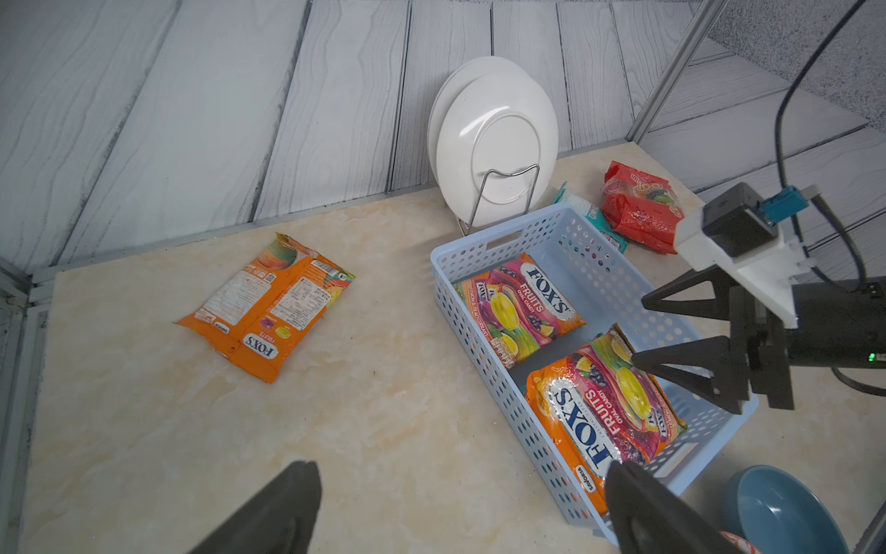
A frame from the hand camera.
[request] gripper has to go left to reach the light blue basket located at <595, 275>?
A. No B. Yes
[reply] A
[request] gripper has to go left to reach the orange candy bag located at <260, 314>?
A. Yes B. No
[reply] A
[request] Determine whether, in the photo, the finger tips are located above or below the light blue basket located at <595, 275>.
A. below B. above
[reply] A
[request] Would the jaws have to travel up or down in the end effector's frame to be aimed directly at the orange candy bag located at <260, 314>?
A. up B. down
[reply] B
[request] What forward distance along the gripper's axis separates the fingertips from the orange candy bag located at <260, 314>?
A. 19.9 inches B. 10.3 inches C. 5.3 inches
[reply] B
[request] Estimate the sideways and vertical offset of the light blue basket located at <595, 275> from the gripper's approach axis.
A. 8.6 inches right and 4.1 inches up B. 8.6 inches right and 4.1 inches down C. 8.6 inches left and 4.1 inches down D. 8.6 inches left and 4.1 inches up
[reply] B
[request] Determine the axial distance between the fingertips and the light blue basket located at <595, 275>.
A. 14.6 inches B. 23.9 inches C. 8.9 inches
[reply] A
